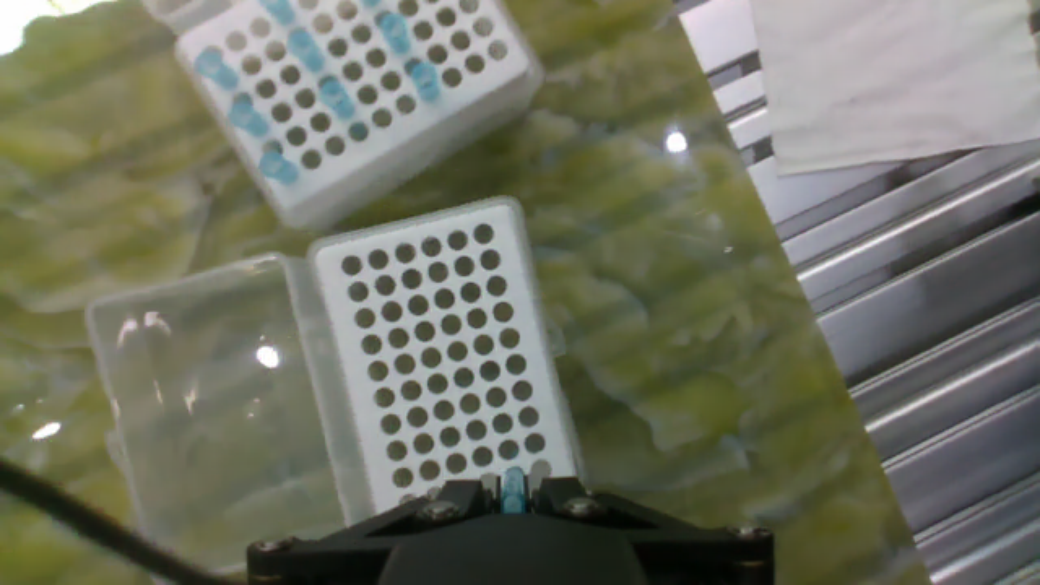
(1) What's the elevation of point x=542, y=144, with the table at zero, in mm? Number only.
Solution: 0
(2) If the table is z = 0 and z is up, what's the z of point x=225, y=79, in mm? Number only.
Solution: 59
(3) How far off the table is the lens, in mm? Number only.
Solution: 339
